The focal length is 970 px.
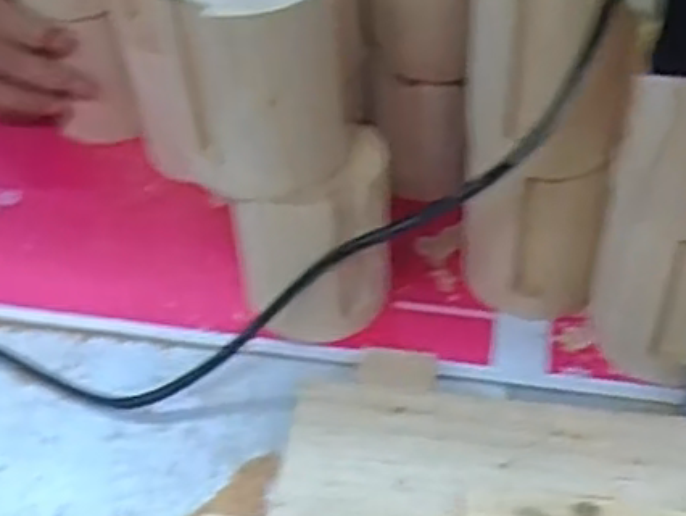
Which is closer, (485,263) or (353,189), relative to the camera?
(353,189)

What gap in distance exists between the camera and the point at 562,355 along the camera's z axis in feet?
1.702

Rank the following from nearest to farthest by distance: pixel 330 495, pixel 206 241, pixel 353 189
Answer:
pixel 330 495 → pixel 353 189 → pixel 206 241

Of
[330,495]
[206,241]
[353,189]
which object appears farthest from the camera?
[206,241]

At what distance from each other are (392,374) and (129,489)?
14.1cm

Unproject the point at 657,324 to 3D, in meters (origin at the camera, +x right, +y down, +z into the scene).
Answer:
(0.154, 0.033, 0.479)

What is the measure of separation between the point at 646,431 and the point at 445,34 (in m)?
0.222

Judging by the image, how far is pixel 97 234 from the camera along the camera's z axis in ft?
2.011

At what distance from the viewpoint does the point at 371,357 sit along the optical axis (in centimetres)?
49.0

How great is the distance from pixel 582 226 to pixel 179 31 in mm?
218

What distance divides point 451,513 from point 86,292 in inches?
10.70

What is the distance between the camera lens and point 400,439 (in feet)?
1.478

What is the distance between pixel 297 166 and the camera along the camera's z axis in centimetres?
45.2

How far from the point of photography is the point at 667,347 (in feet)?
1.588

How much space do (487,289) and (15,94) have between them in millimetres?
332

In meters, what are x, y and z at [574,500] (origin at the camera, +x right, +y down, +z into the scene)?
(0.099, 0.104, 0.416)

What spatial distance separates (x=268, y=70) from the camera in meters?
0.423

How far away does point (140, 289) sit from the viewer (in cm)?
57.9

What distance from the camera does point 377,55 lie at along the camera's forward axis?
0.547 meters

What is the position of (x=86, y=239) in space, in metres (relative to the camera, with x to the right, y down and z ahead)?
(-0.162, -0.012, 0.610)

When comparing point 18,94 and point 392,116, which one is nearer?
point 392,116

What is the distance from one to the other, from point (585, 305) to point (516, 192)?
0.082m

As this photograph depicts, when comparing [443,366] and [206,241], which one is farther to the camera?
[206,241]
